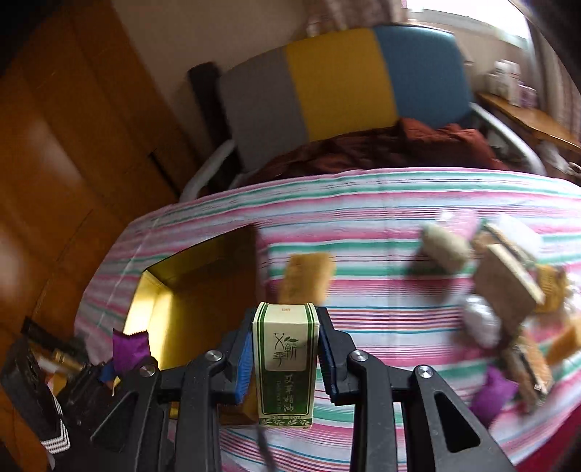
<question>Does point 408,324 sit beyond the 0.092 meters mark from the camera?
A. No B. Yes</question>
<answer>B. Yes</answer>
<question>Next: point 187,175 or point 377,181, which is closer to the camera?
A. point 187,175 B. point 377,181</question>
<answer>B. point 377,181</answer>
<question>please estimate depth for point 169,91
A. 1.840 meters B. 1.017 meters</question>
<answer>B. 1.017 meters</answer>
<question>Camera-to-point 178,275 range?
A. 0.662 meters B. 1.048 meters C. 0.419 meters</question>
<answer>C. 0.419 meters</answer>
